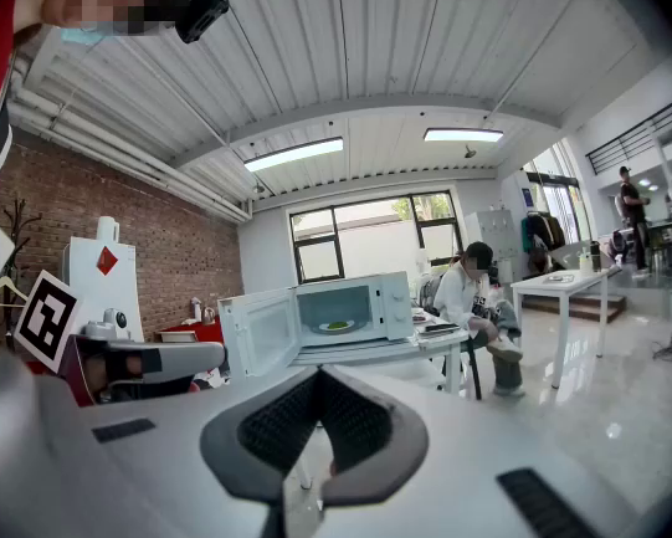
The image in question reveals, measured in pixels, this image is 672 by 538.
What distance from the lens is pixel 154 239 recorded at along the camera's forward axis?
1.706m

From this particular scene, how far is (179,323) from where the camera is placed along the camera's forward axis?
6.299 ft

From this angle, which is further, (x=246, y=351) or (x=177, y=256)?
(x=177, y=256)

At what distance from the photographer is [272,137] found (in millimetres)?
2048

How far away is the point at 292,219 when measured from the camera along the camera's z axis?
4.026 meters

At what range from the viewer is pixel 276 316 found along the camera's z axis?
1.758 ft

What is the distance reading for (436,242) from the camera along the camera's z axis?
12.014 feet

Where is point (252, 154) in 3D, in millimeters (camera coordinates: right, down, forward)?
(-1156, -1645, 2283)

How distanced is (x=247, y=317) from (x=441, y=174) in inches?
172.58

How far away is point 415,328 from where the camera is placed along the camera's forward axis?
2.383 ft

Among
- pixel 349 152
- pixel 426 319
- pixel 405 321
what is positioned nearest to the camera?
pixel 405 321

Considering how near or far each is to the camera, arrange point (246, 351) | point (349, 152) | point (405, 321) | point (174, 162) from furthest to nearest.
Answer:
1. point (349, 152)
2. point (174, 162)
3. point (405, 321)
4. point (246, 351)

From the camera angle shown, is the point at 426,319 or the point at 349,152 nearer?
the point at 426,319

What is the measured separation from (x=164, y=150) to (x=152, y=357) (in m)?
3.001

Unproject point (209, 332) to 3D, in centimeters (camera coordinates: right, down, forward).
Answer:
(-119.4, 60.6, 149.8)

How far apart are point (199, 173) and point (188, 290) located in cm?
178.9

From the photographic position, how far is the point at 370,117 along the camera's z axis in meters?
1.977

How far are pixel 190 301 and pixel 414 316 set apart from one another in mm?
2775

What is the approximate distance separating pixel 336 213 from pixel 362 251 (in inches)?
39.37

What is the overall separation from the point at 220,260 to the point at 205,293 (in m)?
0.778

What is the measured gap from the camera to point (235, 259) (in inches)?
141.39

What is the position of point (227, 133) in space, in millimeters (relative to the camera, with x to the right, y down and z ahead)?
(-1237, -1615, 1720)

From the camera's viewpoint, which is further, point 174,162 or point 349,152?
point 349,152
